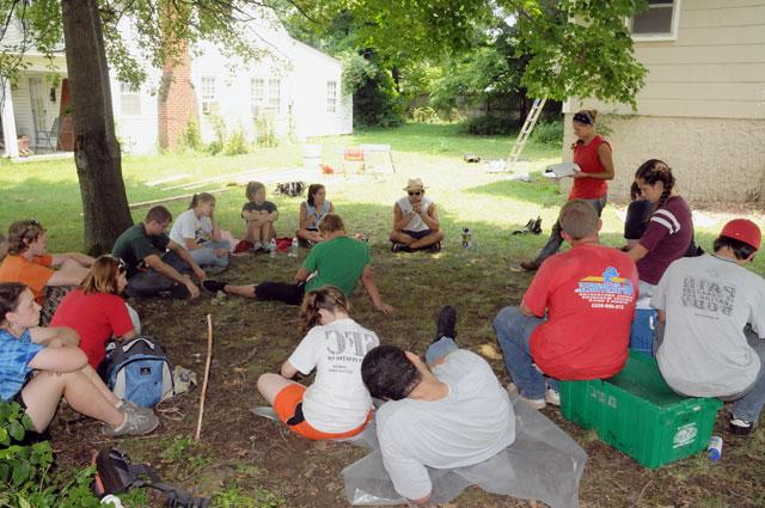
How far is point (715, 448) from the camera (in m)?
3.986
